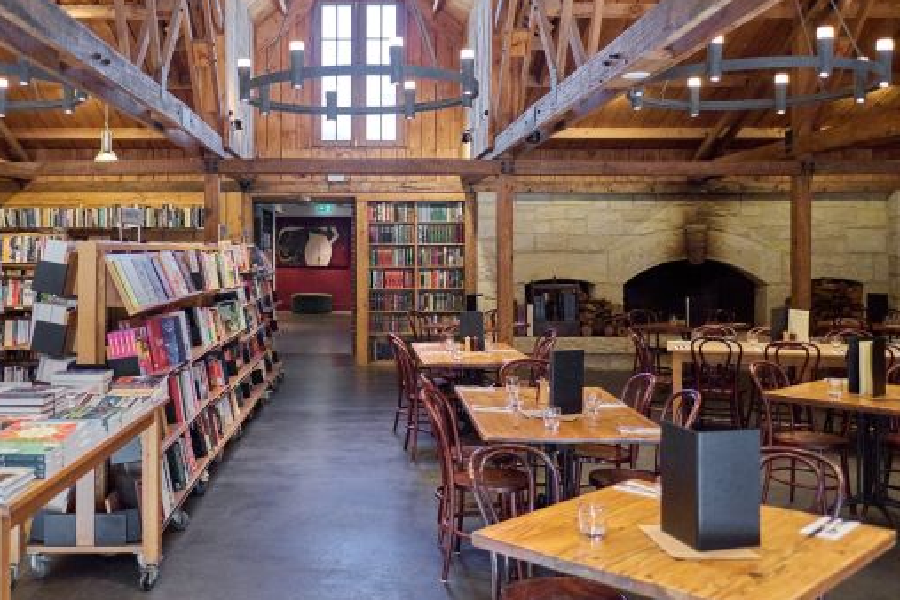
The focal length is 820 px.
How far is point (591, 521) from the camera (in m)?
2.785
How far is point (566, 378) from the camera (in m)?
4.754
